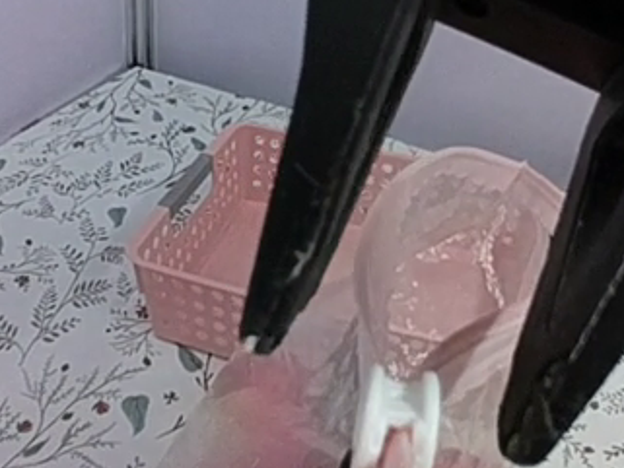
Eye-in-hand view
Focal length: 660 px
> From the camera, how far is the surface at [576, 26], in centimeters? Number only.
10.7
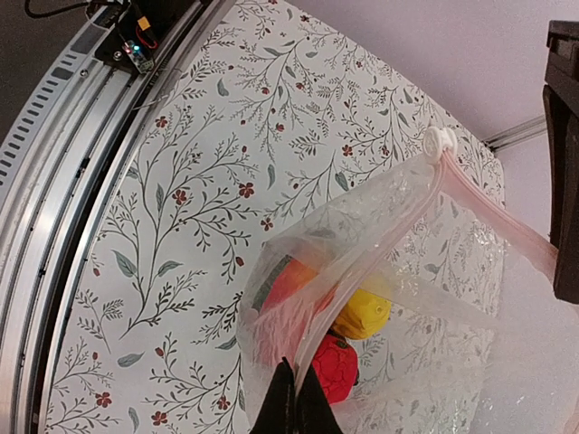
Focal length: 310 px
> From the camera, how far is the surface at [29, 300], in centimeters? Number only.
22.8
